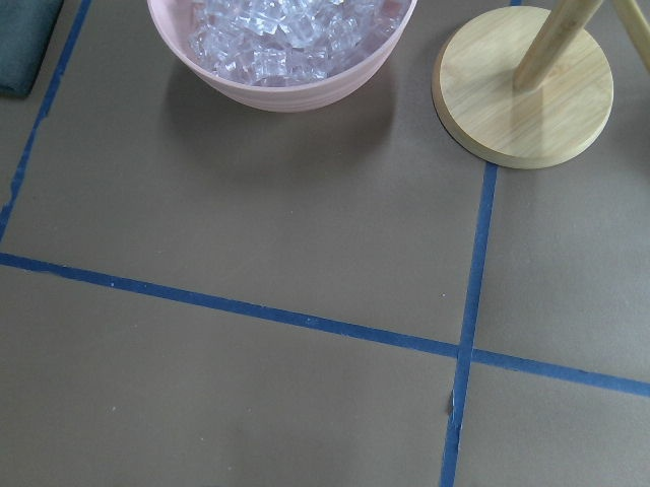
The point at column 576, row 289 is less than 86cm from camera, true? Write 1 for yes and 0 for no. 1
Estimate how far from the lens the point at column 513, row 300 is. Answer in a sentence. In this image, the depth of the point at column 513, row 300 is roughly 36.7cm.
What is the distance between the camera and the point at column 285, row 20? Answer in a sentence. Relative to the camera, the point at column 285, row 20 sits at a depth of 36.5cm.
Let me know the depth of the point at column 284, row 468. Answer in a sentence. The camera depth at the point at column 284, row 468 is 34.8cm.
The point at column 8, row 214 nearer to the lens than the point at column 551, row 428? Write 1 for yes and 0 for no. 0
what is distance of the point at column 11, row 407 to the camera
Answer in a sentence. The camera sees the point at column 11, row 407 at a depth of 36.9cm.
Could you tell me how far apart the point at column 576, row 289 and the point at column 284, row 468 really are? Answer in a sentence. The direct distance between the point at column 576, row 289 and the point at column 284, row 468 works out to 26.2cm.
